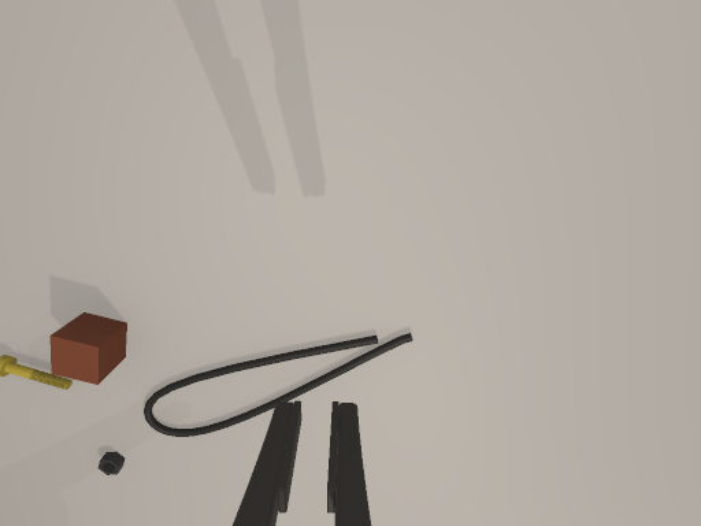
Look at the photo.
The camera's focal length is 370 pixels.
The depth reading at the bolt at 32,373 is 21.7 cm.
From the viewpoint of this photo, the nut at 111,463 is 24.2 cm away.
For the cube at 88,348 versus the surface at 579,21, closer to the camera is the surface at 579,21.
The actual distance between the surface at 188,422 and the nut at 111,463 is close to 6.0 cm.
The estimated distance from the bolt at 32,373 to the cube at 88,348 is 6.4 cm.
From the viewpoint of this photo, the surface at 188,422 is 23.6 cm away.
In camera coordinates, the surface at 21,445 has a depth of 24.9 cm.
